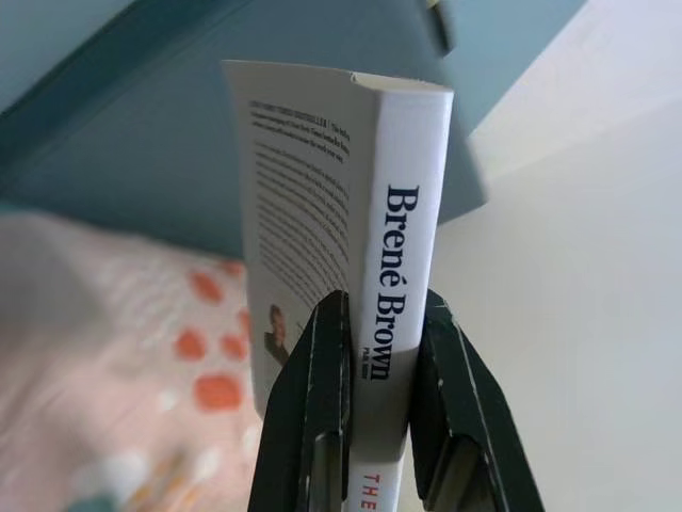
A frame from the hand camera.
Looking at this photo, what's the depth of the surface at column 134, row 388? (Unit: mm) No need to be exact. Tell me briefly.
It's roughly 436 millimeters from the lens.
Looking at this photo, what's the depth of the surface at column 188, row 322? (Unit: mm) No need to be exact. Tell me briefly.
It's roughly 542 millimeters from the lens.
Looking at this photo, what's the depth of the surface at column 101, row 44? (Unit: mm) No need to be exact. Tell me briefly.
It's roughly 472 millimeters from the lens.
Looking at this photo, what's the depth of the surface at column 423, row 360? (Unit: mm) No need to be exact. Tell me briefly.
It's roughly 78 millimeters from the lens.
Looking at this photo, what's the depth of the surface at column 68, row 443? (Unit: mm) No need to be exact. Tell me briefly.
It's roughly 378 millimeters from the lens.
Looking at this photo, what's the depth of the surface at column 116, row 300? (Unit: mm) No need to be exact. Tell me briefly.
It's roughly 471 millimeters from the lens.
